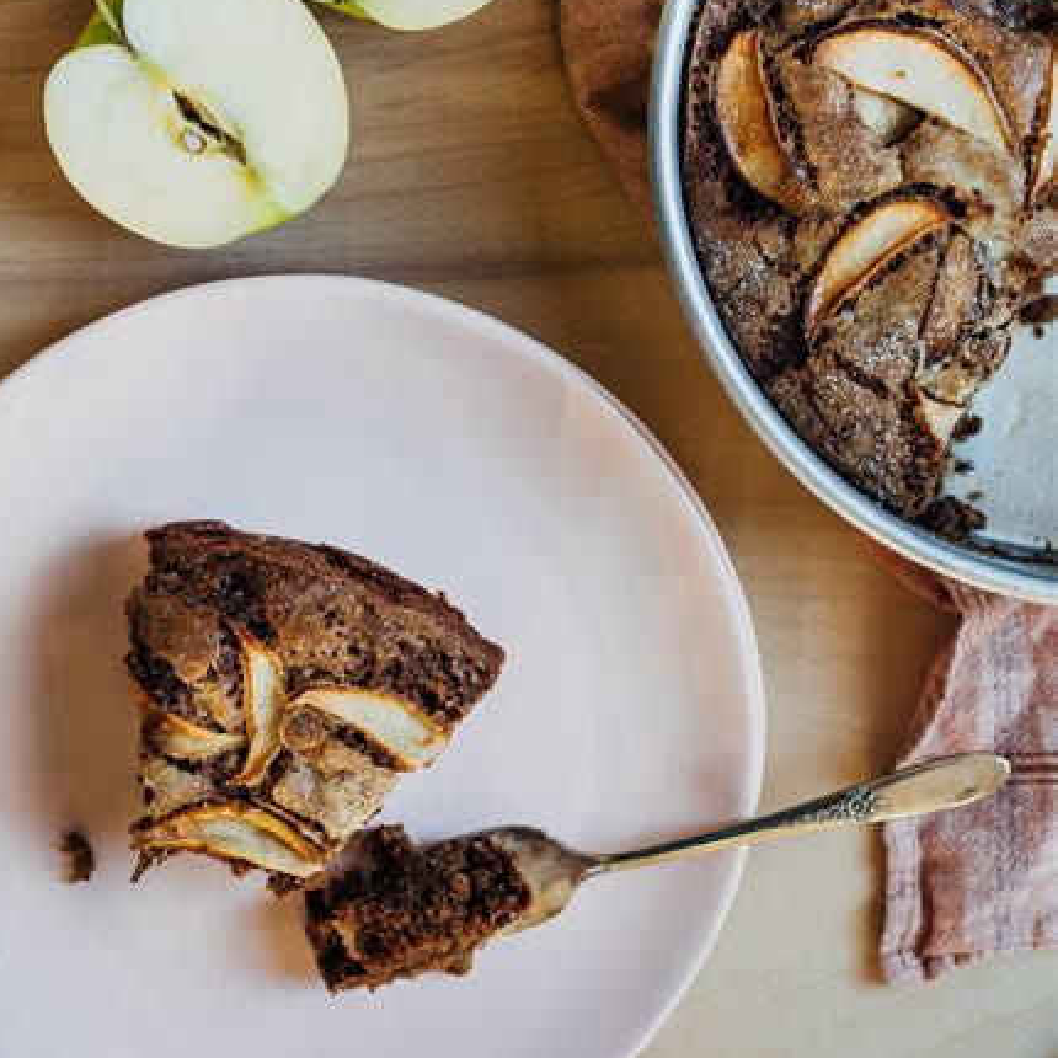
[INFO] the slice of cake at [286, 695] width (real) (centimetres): 8.2
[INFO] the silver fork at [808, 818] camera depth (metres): 0.609
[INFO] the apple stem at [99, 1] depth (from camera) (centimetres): 56.5
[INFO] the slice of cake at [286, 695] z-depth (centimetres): 57.0
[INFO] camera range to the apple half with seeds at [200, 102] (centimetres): 57.5
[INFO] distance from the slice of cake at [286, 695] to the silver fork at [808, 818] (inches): 5.4
